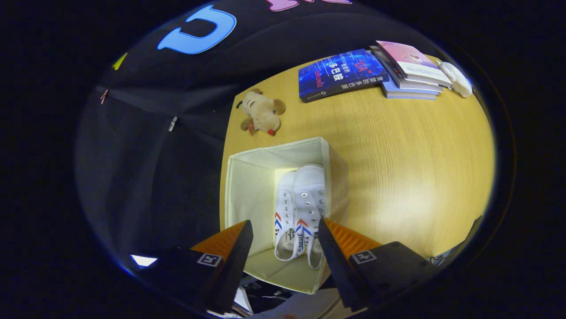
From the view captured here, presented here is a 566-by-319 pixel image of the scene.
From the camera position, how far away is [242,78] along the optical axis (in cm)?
57.9

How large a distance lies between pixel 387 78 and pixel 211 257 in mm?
472

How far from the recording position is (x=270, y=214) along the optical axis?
0.358 metres

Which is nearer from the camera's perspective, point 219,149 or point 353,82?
point 353,82

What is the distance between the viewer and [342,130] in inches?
13.53

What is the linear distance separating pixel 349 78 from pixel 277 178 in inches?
14.49

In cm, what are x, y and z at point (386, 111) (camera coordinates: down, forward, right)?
(-15.6, 27.8, 25.2)

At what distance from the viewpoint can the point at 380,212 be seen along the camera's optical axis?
0.834 feet

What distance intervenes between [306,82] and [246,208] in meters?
0.444

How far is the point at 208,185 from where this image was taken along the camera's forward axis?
833 mm

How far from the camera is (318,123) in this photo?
38.6 centimetres

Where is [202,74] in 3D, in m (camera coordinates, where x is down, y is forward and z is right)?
(-0.513, 0.486, -0.414)

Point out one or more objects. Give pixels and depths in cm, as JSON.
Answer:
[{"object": "cream fabric storage box", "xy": [247, 186], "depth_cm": 31.3}, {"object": "pale wooden desk", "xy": [398, 168], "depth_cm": 25.0}, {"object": "blue hardcover book", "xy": [340, 73], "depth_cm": 30.5}, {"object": "tan plush dog", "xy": [261, 113], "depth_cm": 43.4}]

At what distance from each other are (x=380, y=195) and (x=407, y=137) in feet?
0.551

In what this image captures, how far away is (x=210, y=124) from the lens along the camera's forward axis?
85.9cm

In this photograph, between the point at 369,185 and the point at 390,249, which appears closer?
the point at 390,249

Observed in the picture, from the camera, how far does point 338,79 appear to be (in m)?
0.309

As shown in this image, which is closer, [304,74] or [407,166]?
[407,166]
